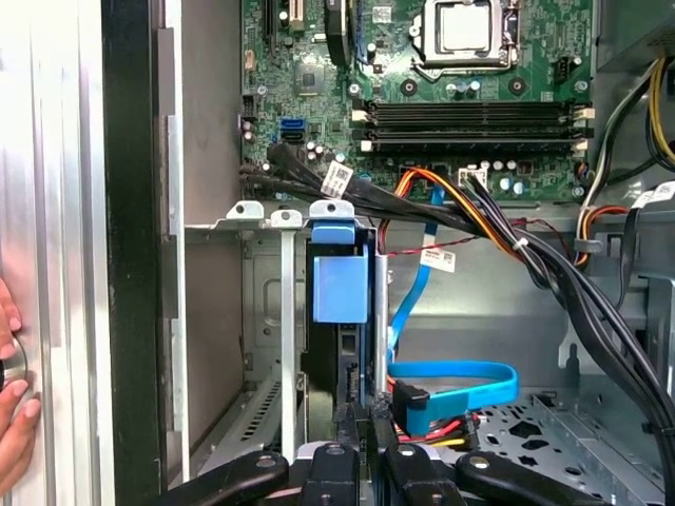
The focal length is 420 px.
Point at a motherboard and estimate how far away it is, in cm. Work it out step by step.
Position in the image: (458, 89)
Endpoints: (243, 101), (590, 101)
Size in the image = 590 - 243 = 347 px
Actual size: about 24.0 cm
Distance from the camera = focal length * actual size / size in the image = 420 * 24.0 / 347 = 29.0 cm
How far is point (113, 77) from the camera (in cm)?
14.8
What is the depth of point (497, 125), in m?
0.285
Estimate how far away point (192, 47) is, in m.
0.221
